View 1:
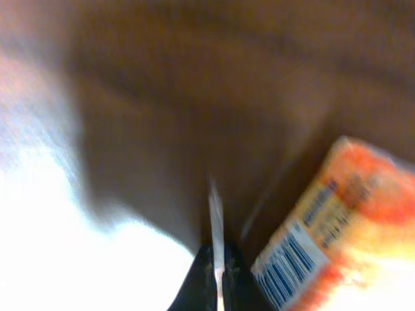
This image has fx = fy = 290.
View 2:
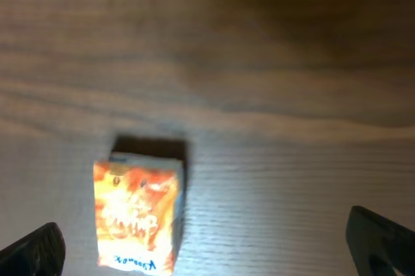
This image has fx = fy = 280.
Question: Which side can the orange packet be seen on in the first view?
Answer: right

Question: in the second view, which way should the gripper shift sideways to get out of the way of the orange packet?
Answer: right

